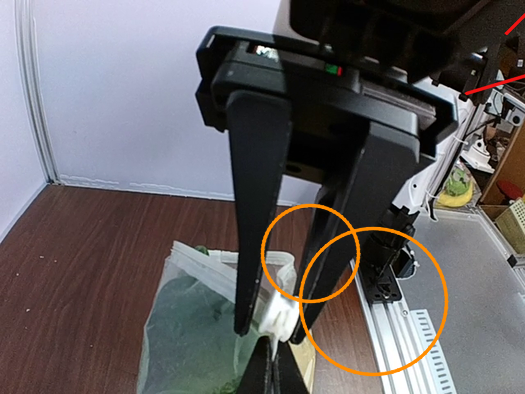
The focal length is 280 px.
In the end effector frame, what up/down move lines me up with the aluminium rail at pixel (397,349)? 0.27 meters down.
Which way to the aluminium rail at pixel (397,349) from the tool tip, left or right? Right.
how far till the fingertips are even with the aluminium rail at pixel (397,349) 0.17 meters.
